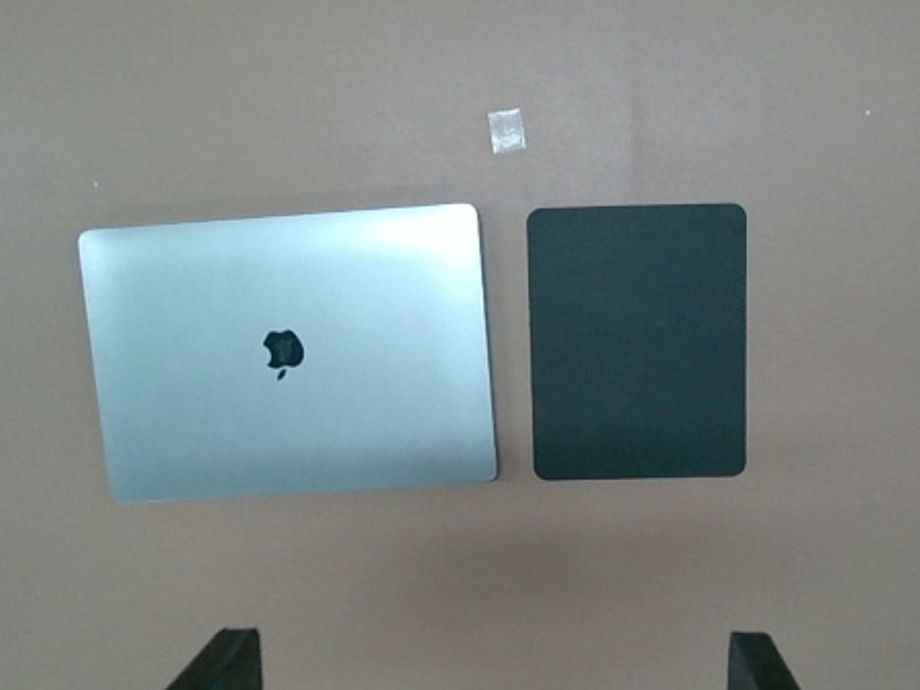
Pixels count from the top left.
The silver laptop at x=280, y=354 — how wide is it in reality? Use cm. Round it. 21 centimeters
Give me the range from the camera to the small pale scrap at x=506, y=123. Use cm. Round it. 58 centimeters
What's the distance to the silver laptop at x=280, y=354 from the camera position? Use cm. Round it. 60 centimeters
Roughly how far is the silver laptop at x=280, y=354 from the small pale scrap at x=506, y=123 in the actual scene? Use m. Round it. 0.24 meters
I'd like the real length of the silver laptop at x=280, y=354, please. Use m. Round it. 0.31 meters
